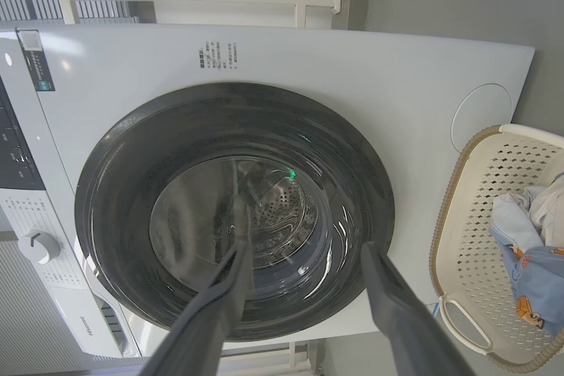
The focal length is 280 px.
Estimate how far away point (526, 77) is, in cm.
39.6
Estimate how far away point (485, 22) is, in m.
0.478
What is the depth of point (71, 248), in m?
0.427
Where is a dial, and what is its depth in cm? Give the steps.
Location: (39, 247)
Edge pixels: (29, 231), (49, 261)
Apparent size = √((49 - 29)² + (261 - 231)²) = 36 px
Physical size ≈ 5.2 cm
Depth = focal length × physical size / apparent size = 280 × 5.2 / 36 = 40.4 cm
